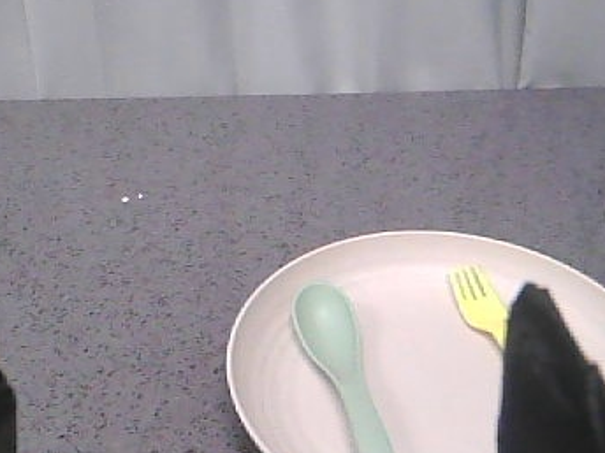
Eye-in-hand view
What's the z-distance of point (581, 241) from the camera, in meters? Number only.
0.589

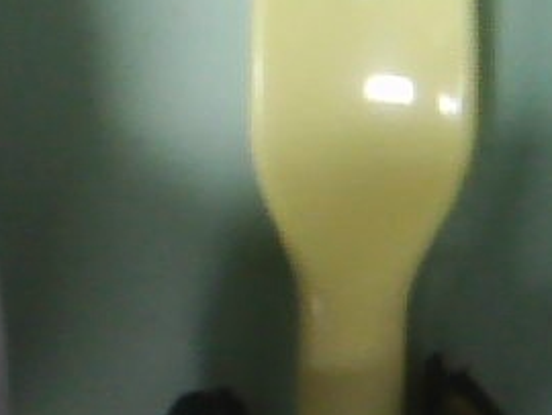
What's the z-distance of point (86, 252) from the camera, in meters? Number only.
0.125

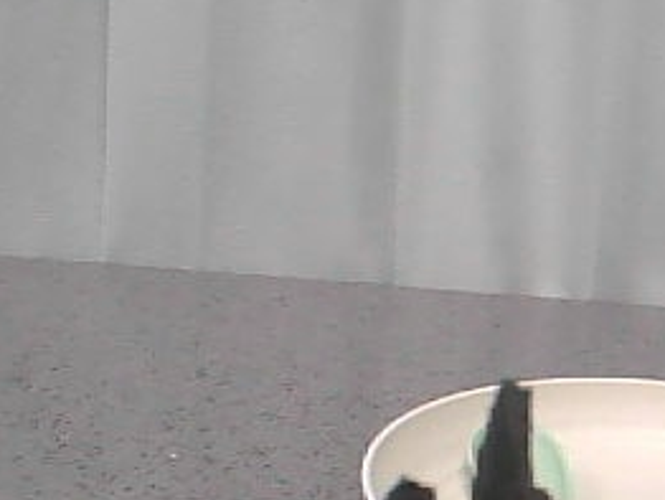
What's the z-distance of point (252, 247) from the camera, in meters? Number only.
0.796

